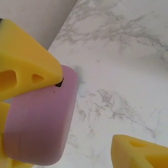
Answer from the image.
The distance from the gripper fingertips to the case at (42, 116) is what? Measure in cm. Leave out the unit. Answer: 2.0
